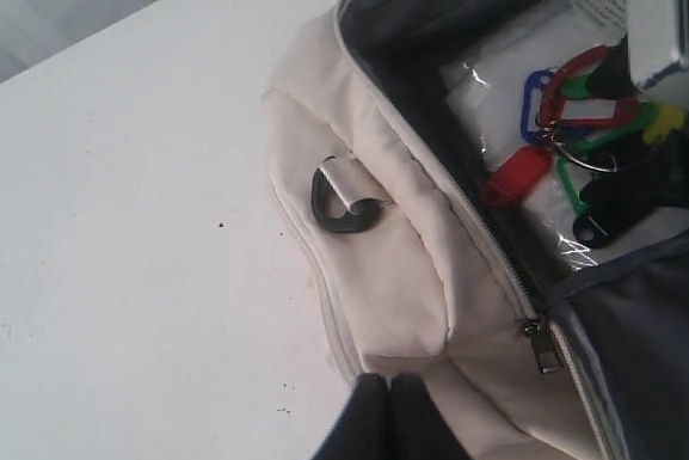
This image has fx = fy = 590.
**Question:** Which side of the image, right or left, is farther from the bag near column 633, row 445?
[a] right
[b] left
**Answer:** b

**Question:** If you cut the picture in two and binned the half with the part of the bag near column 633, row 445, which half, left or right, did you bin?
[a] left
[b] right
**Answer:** b

